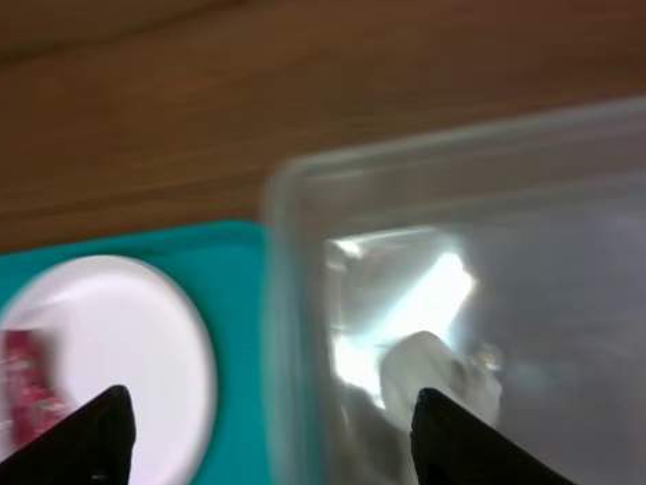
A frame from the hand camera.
Input: How far should I advance the hand so its fingertips are level with the round white plate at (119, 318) (centimetres)? Format: JSON
Output: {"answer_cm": 19.8}
Input: With respect to the gripper, is the round white plate located on the left or on the right? Format: JSON
Output: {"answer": "left"}
